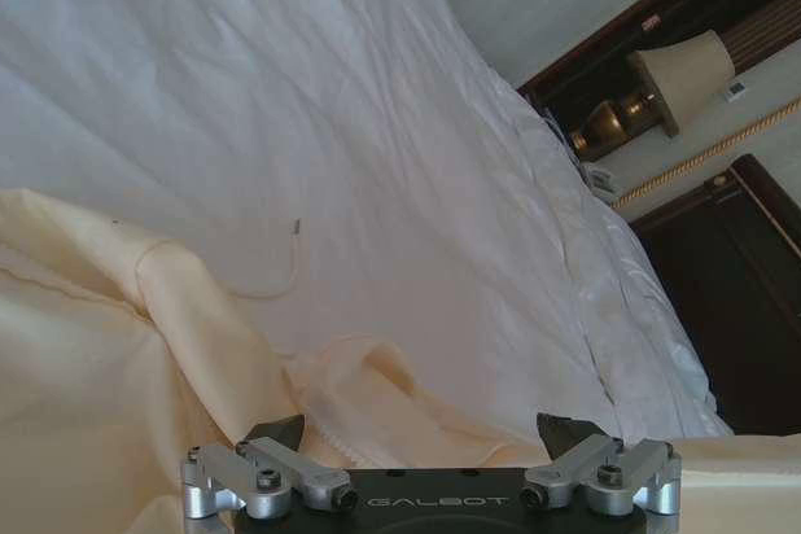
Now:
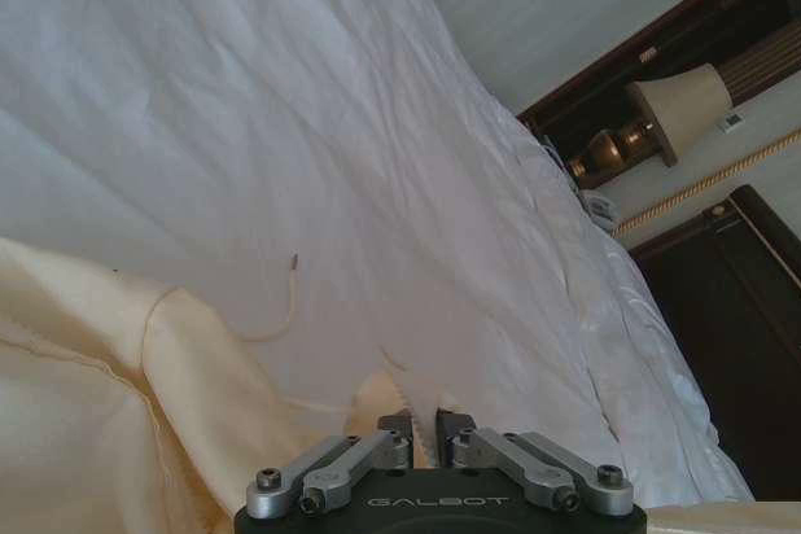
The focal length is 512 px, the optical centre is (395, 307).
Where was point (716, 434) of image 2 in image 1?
[714, 402]
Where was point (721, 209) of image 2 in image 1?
[722, 179]
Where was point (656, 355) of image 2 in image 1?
[654, 324]
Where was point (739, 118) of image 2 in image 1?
[742, 86]
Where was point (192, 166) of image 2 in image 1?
[198, 135]
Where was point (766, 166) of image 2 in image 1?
[768, 135]
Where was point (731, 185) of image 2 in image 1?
[733, 155]
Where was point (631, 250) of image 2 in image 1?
[632, 222]
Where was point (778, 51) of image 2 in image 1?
[783, 15]
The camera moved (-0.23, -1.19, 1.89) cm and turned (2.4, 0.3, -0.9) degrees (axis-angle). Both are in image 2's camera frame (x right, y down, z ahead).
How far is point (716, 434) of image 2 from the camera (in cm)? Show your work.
Match in image 1: (714, 402)
Lens distortion: small
With the camera's turn undone = (714, 402) rotated by (-2.4, -0.3, 0.9) degrees = (711, 429)
Shift in x = 711 - 716 = -5 px, too small to triangulate
Depth: about 168.0 cm
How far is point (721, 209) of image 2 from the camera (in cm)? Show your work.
Match in image 1: (722, 179)
Lens distortion: small
With the camera's turn undone = (722, 179) rotated by (-2.4, -0.3, 0.9) degrees = (717, 207)
Shift in x = 717 - 721 = -4 px, too small to triangulate
Depth: about 211.3 cm
